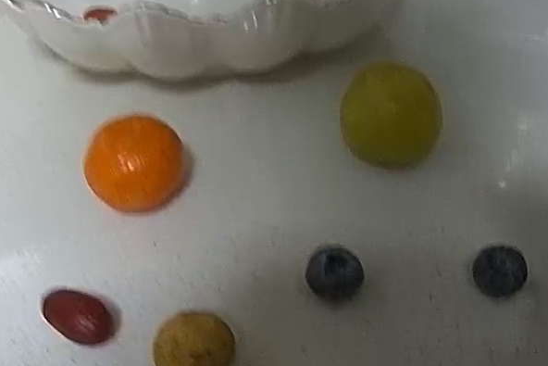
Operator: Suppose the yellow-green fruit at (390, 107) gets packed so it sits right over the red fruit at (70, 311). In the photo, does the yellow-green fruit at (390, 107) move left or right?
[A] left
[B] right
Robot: A
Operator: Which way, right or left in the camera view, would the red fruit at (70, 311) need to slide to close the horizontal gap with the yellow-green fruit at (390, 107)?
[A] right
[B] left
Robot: A
